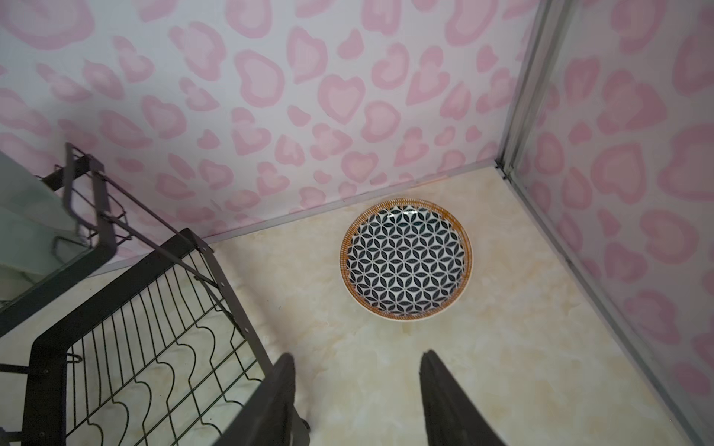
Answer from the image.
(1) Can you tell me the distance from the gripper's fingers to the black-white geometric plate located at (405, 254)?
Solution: approximately 33.5 cm
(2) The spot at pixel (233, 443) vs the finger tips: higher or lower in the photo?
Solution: lower
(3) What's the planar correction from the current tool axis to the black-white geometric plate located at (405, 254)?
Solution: right 8.3 cm; down 14.2 cm
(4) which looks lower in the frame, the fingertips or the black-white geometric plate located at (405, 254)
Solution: the fingertips
